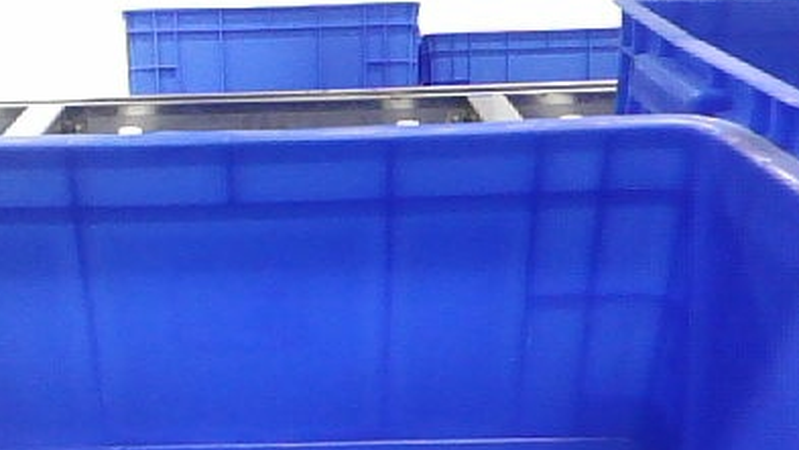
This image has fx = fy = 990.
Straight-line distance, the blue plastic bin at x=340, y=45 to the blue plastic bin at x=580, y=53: 46.6 centimeters.
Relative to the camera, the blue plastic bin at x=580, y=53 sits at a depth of 155.9 centimeters.
